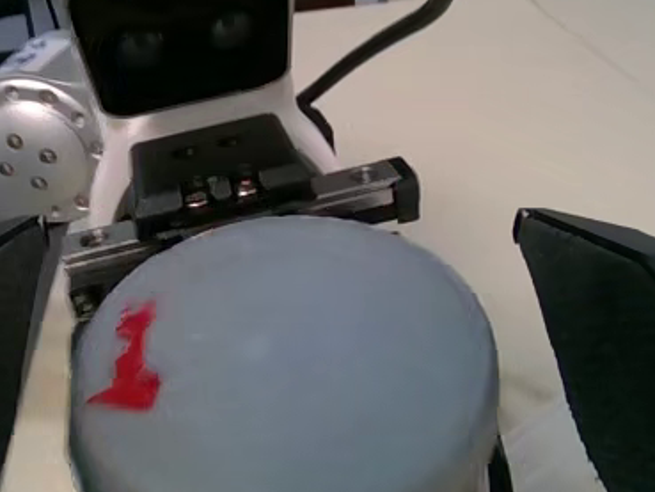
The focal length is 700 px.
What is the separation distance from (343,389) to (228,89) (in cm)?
9.2

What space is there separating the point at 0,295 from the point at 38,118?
0.174 m

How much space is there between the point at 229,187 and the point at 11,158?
5.32 inches

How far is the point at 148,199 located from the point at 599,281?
8.7 cm

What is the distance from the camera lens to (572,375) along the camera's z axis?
0.302 feet

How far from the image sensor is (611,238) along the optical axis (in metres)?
0.086

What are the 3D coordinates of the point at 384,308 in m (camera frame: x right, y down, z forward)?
(0.006, 0.007, 0.084)

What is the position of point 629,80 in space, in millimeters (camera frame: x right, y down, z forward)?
(231, -129, 562)

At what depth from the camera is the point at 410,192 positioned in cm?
15.1

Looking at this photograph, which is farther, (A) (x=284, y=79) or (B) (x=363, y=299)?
(A) (x=284, y=79)

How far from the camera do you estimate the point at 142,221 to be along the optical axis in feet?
0.441

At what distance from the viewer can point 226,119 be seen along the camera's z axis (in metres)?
0.160

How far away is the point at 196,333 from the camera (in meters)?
0.077

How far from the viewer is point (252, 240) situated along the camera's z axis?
8.7 centimetres

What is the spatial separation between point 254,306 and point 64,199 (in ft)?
0.643

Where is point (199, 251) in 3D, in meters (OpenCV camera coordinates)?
(-0.016, 0.001, 0.086)

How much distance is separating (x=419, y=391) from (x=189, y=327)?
26 mm

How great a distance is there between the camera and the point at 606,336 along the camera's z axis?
3.34 inches

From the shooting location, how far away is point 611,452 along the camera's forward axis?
8.4 cm

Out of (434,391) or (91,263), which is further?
(91,263)

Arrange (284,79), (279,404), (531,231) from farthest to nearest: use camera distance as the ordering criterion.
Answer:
(284,79)
(531,231)
(279,404)

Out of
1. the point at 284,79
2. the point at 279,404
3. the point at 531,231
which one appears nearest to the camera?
the point at 279,404

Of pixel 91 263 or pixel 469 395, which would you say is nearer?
pixel 469 395
